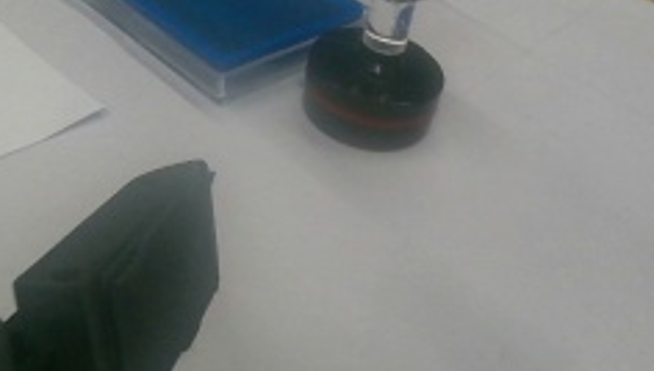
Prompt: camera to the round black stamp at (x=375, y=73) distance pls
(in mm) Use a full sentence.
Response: In camera coordinates, the round black stamp at (x=375, y=73) has a depth of 216 mm.

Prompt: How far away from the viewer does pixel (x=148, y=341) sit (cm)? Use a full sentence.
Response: From the lens, pixel (x=148, y=341) is about 7.6 cm away.

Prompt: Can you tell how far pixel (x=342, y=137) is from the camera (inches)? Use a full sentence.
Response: Seen from the camera, pixel (x=342, y=137) lies at a depth of 8.8 in.

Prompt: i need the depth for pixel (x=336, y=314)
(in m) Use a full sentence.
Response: The camera is separated from pixel (x=336, y=314) by 0.172 m.

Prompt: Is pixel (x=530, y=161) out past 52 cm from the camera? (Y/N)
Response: N

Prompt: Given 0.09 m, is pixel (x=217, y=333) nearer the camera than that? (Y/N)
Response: N

